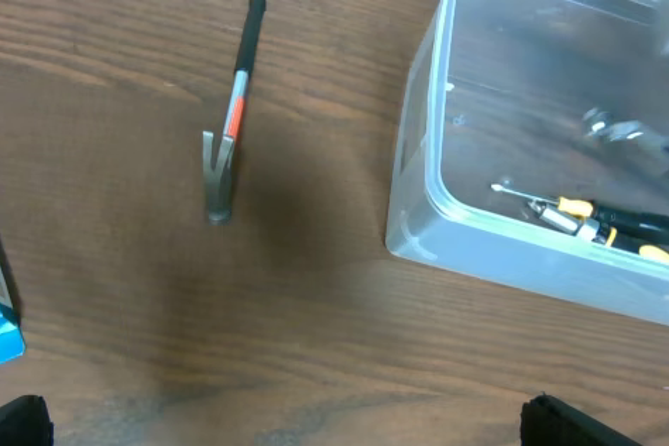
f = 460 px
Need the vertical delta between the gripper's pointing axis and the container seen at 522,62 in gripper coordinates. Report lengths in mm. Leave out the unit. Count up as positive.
+49
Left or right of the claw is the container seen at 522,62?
right
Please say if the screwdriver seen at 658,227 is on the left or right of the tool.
right
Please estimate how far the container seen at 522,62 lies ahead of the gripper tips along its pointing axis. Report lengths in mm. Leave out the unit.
338
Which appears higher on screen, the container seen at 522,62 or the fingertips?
the container seen at 522,62
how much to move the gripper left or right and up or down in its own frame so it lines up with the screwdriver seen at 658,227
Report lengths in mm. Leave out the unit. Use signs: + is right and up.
+255, -53
